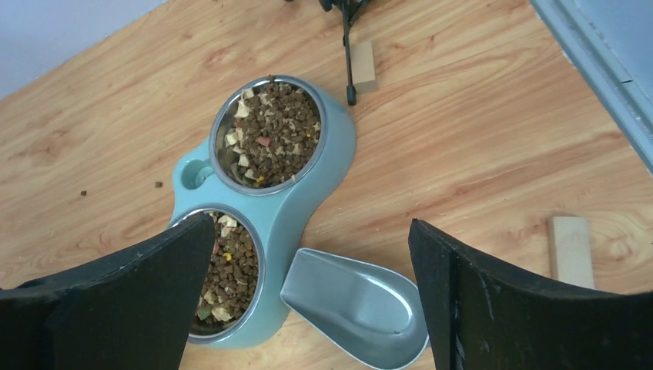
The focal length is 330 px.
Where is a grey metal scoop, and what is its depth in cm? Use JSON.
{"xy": [352, 297], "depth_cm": 32.4}
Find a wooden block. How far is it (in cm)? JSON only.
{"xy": [570, 250], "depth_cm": 27.2}
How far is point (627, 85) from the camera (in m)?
0.335
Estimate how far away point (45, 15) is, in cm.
48.7
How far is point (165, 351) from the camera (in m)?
0.104
